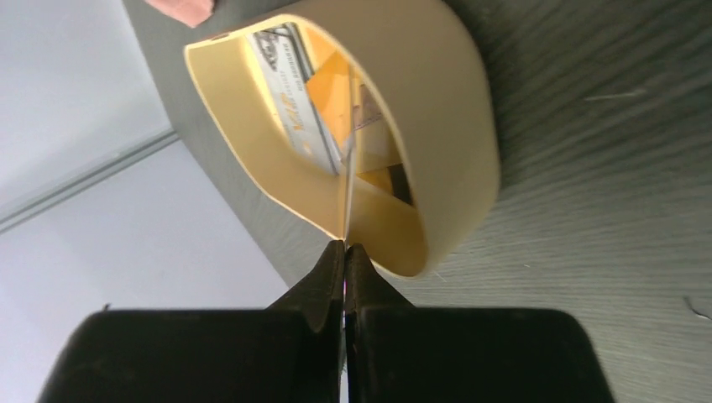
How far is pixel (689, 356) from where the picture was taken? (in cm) About 11.1 cm
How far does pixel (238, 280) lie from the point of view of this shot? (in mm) About 923 mm
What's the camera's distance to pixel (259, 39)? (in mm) About 198 mm
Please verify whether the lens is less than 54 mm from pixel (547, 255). No
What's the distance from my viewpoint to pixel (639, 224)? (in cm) About 9.9 cm
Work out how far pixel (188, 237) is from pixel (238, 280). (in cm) About 16.5 cm
